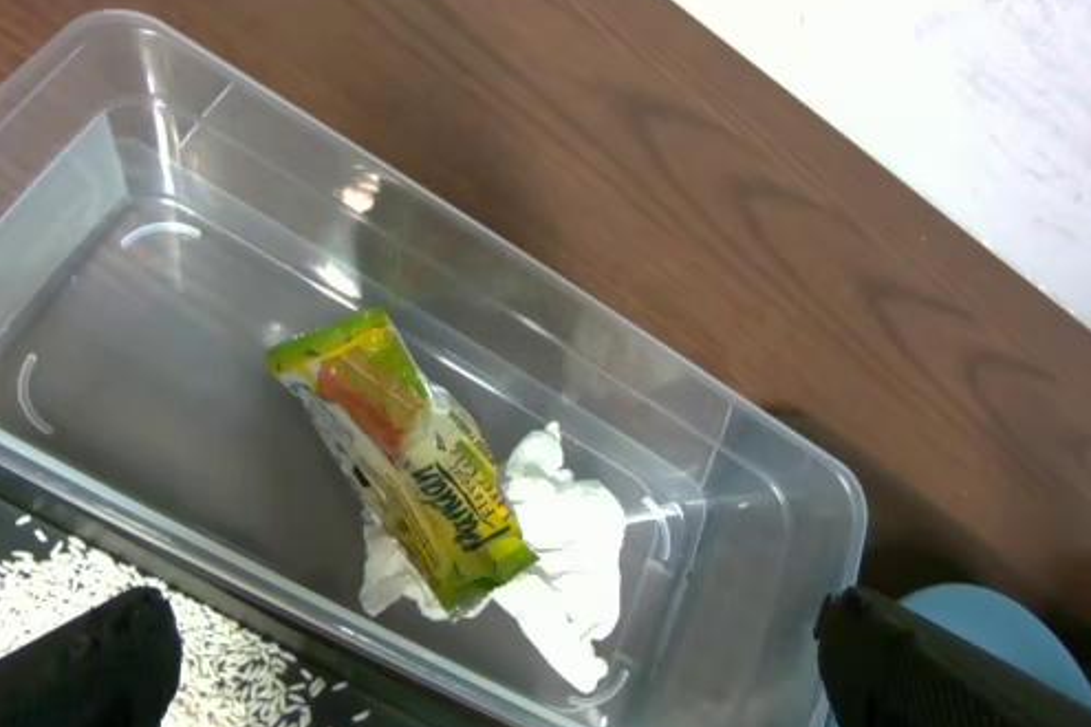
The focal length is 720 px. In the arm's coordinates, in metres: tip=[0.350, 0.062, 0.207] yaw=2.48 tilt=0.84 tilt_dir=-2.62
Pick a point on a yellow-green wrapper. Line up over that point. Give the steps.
Yellow-green wrapper: pixel (400, 435)
Spot straight below the gripper: (331, 609)
Offset right in the image ≈ 0.037 m
Offset up in the image ≈ 0.067 m
Image right, in the arm's axes = (cos(yaw), sin(yaw)) = (cos(2.48), sin(2.48)) = (-0.789, 0.614)
Image up, in the arm's axes = (-sin(yaw), cos(yaw)) = (-0.614, -0.789)
Move = offset right · image right + offset up · image up = 0.037 · (-0.789, 0.614) + 0.067 · (-0.614, -0.789) = (-0.070, -0.030) m
New position = tip + move = (0.350, 0.062) + (-0.070, -0.030) = (0.280, 0.032) m
Distance to move = √((-0.070)² + (-0.030)²) = 0.076 m
Lined up to begin with (within 0.02 m)? 0.076 ≥ 0.02, so no
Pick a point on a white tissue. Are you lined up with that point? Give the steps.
White tissue: pixel (558, 600)
Spot straight below the gripper: (331, 609)
Offset right in the image ≈ 0.107 m
Offset up in the image ≈ 0.002 m
Image right, in the arm's axes = (cos(yaw), sin(yaw)) = (cos(2.48), sin(2.48)) = (-0.789, 0.614)
Image up, in the arm's axes = (-sin(yaw), cos(yaw)) = (-0.614, -0.789)
Move = offset right · image right + offset up · image up = 0.107 · (-0.789, 0.614) + 0.002 · (-0.614, -0.789) = (-0.086, 0.064) m
New position = tip + move = (0.350, 0.062) + (-0.086, 0.064) = (0.264, 0.126) m
Distance to move = √((-0.086)² + 0.064²) = 0.107 m
Lined up (within 0.02 m)? 0.107 ≥ 0.02, so no
